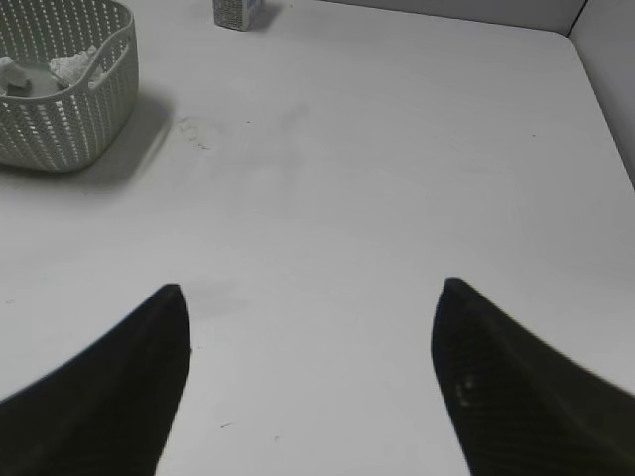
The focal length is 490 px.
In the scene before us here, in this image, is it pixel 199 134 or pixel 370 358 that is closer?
pixel 370 358

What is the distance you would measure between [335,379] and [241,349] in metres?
0.066

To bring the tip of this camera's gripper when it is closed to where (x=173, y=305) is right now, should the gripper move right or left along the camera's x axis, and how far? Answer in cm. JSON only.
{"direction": "left", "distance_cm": 3.1}

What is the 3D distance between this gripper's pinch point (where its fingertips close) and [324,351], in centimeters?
21.9

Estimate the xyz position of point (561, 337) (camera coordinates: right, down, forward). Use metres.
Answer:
(0.171, 0.083, 0.347)

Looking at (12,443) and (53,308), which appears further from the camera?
(53,308)

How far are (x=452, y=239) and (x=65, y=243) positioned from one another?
0.307 meters

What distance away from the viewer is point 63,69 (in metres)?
0.495

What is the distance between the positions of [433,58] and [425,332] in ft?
1.239

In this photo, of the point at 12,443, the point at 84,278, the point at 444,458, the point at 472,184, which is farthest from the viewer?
the point at 472,184

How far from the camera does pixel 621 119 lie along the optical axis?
56.7 centimetres

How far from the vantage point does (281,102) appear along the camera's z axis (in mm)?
512

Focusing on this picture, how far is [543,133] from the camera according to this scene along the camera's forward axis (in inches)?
19.95

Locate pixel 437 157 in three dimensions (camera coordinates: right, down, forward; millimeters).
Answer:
(113, -60, 468)

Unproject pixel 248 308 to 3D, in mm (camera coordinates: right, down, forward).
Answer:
(-51, 64, 350)

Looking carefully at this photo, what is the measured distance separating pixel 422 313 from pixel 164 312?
0.909ft

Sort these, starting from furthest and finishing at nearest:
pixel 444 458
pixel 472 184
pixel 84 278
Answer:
pixel 472 184
pixel 84 278
pixel 444 458

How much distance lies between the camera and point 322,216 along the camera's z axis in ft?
1.339

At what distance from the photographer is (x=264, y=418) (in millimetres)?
301

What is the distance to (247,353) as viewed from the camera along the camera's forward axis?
328mm

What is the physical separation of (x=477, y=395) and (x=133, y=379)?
0.214 ft

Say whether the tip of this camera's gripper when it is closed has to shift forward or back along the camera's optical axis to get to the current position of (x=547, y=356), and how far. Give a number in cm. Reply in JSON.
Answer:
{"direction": "back", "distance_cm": 3.6}

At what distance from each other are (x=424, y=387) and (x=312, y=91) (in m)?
0.335

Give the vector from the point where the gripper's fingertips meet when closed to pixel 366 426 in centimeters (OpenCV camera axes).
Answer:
(3.0, 10.1, 17.9)

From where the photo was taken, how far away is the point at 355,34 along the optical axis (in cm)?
61.9

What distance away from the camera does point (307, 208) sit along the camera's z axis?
1.358 feet
